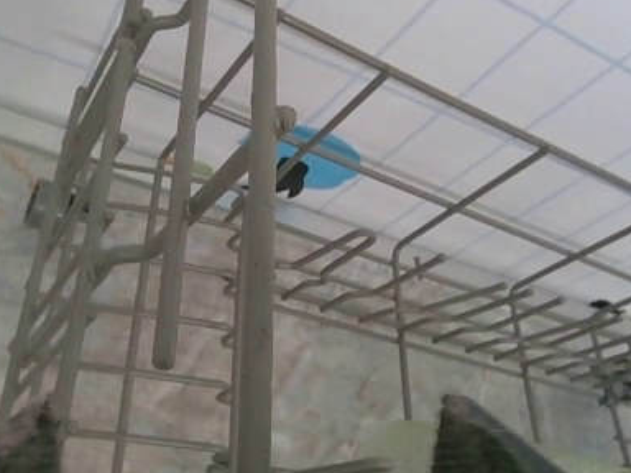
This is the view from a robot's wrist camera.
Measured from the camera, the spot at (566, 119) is 0.43 m away.
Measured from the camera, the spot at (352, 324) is 0.44 m away.
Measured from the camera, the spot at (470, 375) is 0.49 m away.
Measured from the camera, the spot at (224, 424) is 0.35 m away.
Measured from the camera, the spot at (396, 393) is 0.44 m away.
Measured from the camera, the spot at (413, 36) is 0.37 m away.
